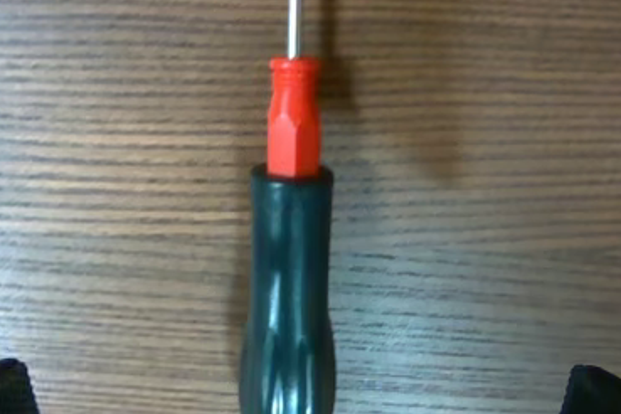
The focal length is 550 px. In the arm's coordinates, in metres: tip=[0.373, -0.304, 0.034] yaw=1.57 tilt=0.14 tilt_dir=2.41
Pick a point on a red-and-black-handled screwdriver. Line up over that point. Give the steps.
Red-and-black-handled screwdriver: pixel (288, 354)
Spot straight below the gripper: (289, 315)
Error right in the picture ≈ -0.001 m
Error up in the picture ≈ -0.010 m
Picture right, in the arm's axes = (cos(yaw), sin(yaw)) = (cos(1.57), sin(1.57)) = (0.001, 1.000)
Picture up, in the arm's axes = (-sin(yaw), cos(yaw)) = (-1.000, 0.001)
Move = error right × picture right + error up × picture up = -0.001 × (0.001, 1.000) + (-0.010) × (-1.000, 0.001) = (0.010, -0.001) m
Target = tip + move = (0.373, -0.304) + (0.010, -0.001) = (0.383, -0.305) m
Distance to move = √(0.010² + (-0.001)²) = 0.010 m
Already lined up (within 0.02 m)? 0.010 < 0.02, so yes
